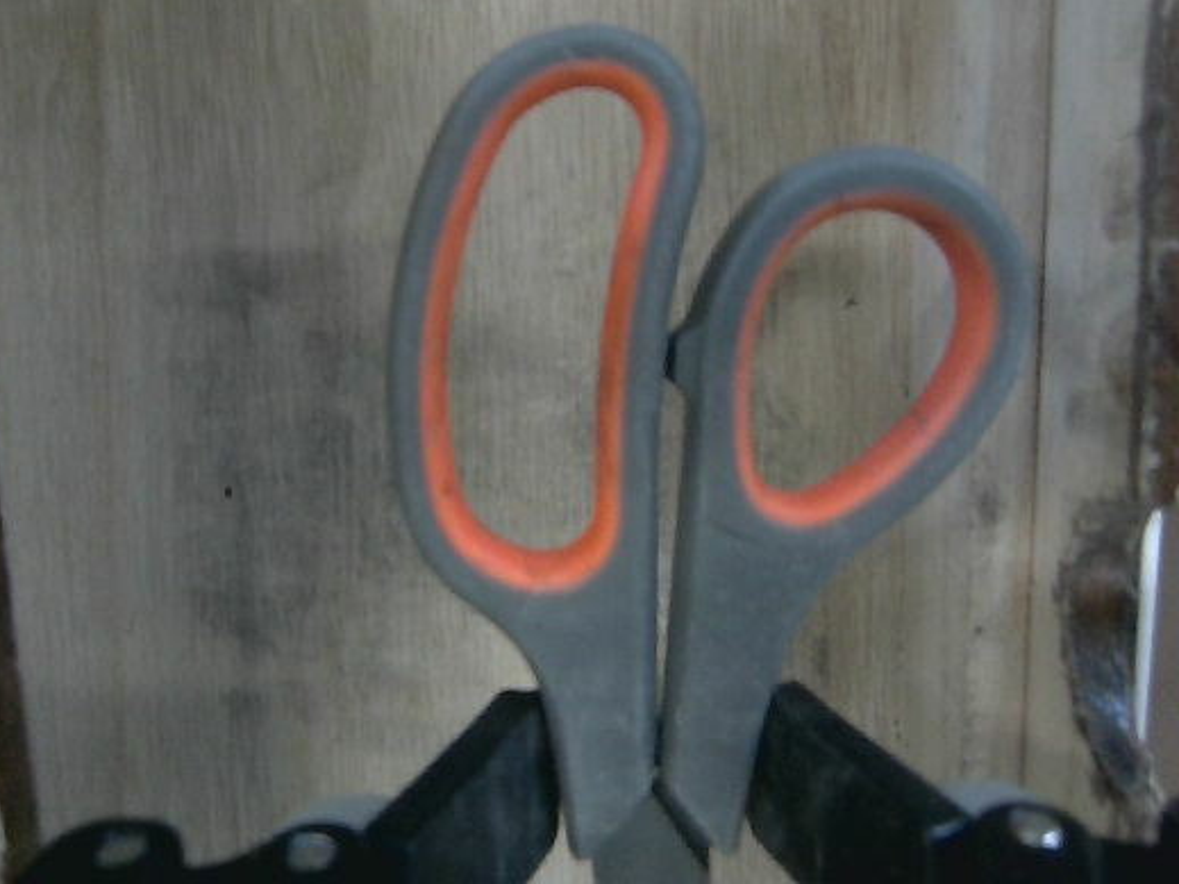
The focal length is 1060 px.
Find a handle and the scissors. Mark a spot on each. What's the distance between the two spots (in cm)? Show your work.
Handle: pixel (559, 598), depth ≈ 13.3 cm
Scissors: pixel (646, 764), depth ≈ 13.9 cm
Gap across the image ≈ 2.6 cm
Depth gap = 13.9 - 13.3 = 0.6 cm
Straight-line distance = √(gap across the image² + depth gap²) = √(2.6² + 0.6²) = 2.7 cm
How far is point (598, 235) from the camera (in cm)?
20.0
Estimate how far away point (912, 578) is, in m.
0.205
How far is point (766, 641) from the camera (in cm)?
13.7
